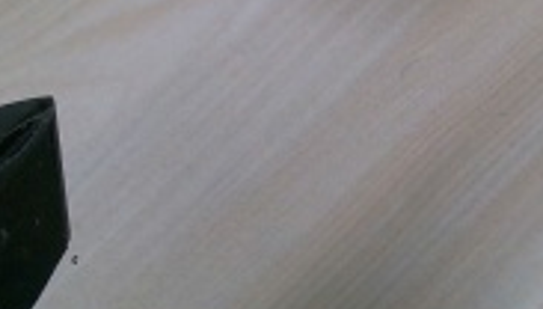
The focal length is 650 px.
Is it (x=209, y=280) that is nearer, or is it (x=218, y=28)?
(x=209, y=280)

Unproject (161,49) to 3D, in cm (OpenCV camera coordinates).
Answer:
(-3.3, -3.2, 19.8)

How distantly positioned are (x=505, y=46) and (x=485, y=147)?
35 mm

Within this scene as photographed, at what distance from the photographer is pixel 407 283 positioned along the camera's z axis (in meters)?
0.172

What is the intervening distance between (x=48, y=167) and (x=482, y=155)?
0.129 m

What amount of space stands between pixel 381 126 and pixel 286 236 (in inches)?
1.65

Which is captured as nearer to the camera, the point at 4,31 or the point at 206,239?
the point at 206,239

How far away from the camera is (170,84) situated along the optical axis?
0.637 feet

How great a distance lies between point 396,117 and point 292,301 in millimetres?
60

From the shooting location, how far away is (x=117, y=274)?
17.7cm

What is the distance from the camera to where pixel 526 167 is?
0.594ft

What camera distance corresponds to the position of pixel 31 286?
0.091 m

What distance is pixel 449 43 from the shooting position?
0.195 m

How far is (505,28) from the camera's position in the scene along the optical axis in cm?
19.5

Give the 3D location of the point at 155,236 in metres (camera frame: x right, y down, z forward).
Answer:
(-0.031, 0.022, 0.180)

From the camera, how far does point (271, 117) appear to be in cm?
18.9

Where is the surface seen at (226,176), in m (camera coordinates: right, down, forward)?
(-0.012, 0.006, 0.184)

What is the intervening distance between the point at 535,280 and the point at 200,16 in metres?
0.124

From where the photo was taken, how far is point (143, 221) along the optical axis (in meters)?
0.181

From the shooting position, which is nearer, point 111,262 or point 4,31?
point 111,262

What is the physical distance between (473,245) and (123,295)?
94 millimetres
